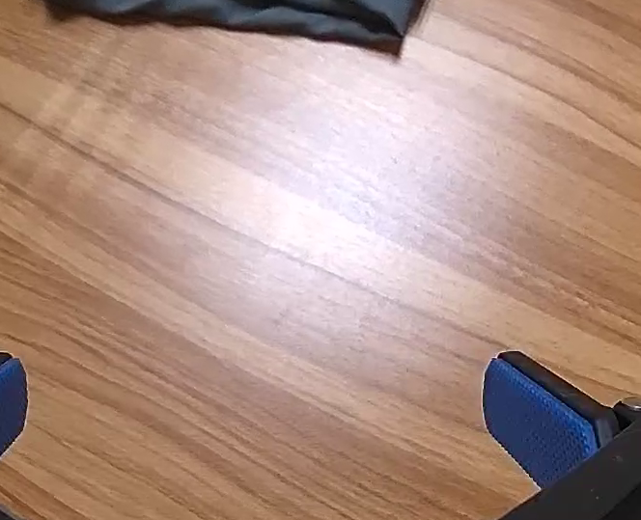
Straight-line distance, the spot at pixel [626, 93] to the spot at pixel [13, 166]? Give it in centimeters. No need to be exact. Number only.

36

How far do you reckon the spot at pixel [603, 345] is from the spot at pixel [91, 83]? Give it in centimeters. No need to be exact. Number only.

32

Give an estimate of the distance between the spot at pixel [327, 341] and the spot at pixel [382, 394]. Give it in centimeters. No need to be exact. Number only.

4

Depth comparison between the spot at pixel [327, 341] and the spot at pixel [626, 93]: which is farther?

spot at pixel [626, 93]

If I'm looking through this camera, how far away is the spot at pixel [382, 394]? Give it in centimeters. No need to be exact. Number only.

34

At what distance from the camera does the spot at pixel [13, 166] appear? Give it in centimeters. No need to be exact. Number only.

37

